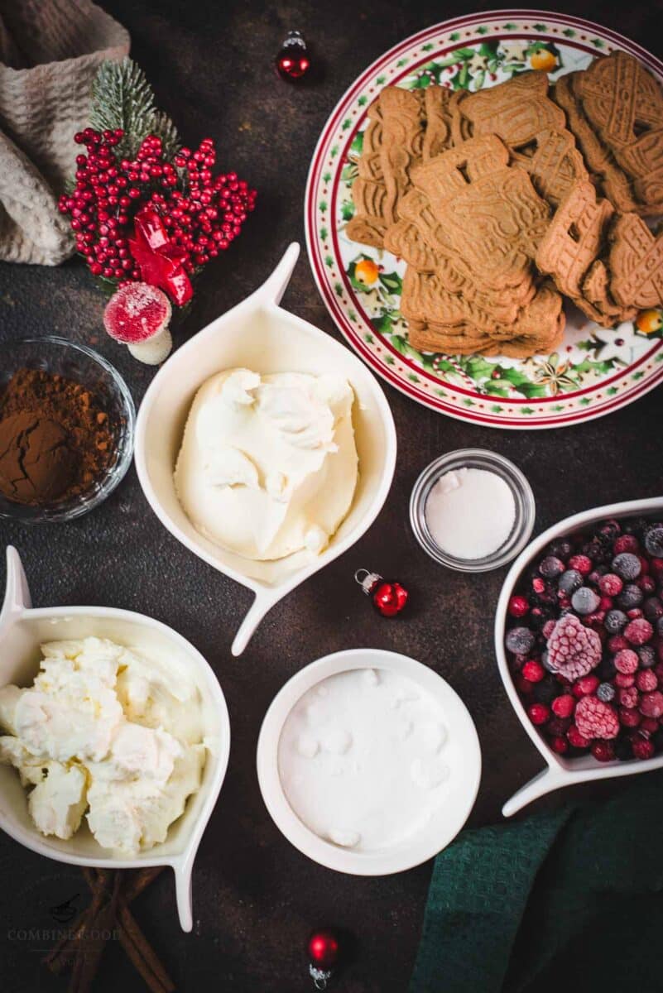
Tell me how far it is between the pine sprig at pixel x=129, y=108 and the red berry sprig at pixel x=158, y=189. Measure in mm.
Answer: Estimated: 46 mm.
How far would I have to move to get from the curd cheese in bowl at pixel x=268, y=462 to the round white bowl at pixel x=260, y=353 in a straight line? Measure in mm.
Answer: Approximately 68 mm.
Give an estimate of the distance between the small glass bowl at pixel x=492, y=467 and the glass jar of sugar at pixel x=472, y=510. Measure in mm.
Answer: About 29 mm.
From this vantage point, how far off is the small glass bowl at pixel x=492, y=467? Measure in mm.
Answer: Looks like 704 mm.
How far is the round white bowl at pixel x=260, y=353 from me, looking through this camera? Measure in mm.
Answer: Depth: 653 mm.
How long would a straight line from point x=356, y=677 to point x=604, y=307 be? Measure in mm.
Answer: About 256 mm apart.
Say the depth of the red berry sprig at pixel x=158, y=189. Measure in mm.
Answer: Its depth is about 665 mm.
